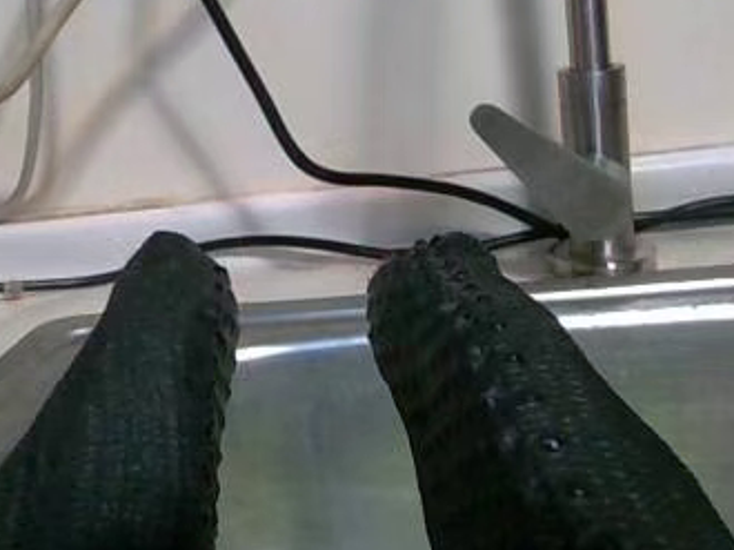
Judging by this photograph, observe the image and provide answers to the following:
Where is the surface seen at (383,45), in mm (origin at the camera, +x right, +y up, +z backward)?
(8, 113, -435)

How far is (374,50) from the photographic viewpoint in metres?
0.436

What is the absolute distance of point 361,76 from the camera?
440 mm

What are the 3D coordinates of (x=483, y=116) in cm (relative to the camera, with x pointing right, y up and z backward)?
(4.5, 6.2, -35.2)

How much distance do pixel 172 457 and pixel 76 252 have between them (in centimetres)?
42.9

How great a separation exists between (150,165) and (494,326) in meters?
0.409

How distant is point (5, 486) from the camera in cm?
6.5

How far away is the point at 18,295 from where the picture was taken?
0.463 meters

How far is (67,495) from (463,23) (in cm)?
39.7

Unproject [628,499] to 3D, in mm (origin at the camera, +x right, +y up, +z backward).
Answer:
(18, -15, -66)

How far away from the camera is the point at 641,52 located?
426 mm

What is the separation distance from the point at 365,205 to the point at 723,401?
0.597ft

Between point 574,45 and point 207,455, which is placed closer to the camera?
point 207,455

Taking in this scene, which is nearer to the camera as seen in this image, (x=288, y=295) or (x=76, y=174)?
(x=288, y=295)

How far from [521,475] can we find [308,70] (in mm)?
392

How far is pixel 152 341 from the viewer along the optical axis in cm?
7.7

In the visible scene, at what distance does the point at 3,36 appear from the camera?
0.438 m

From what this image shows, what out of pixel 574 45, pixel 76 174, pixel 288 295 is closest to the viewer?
pixel 574 45

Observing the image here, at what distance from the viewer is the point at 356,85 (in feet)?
1.450

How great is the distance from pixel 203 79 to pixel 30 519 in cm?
40.8

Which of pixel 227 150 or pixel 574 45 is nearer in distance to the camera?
pixel 574 45

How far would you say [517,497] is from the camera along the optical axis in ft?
0.227

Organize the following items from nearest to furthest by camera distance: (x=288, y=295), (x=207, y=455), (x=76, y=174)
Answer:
(x=207, y=455) < (x=288, y=295) < (x=76, y=174)
